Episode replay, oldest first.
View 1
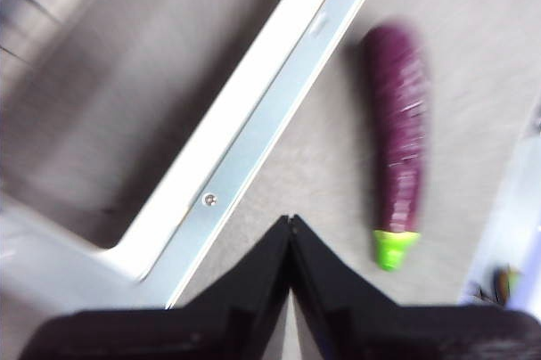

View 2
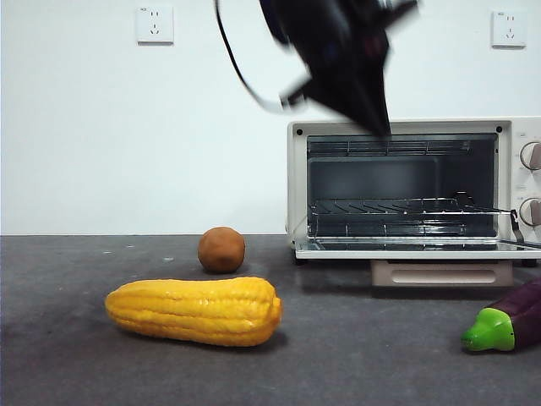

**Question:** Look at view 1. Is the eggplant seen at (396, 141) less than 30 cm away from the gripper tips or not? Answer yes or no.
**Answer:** yes

